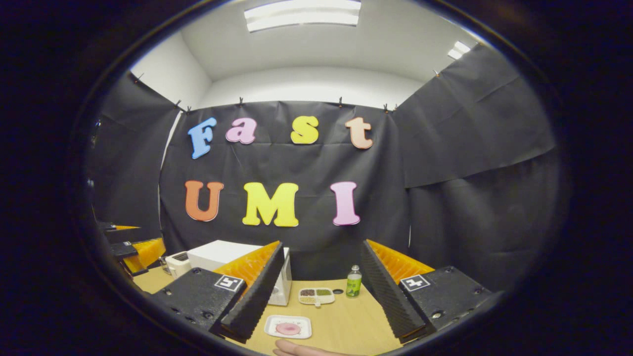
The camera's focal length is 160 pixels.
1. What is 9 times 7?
Nine times seven is 63.
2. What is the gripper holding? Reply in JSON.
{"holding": null}
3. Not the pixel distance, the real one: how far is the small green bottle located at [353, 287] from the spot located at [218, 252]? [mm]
601
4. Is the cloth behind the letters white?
No, the cloth is black.
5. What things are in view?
There are colourful letters on black cloth, a white box, a divided tray, a green bottle, a white plate with a pink design, a hand and gripper jaws on or above a table.
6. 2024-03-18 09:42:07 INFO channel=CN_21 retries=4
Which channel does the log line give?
CN_21
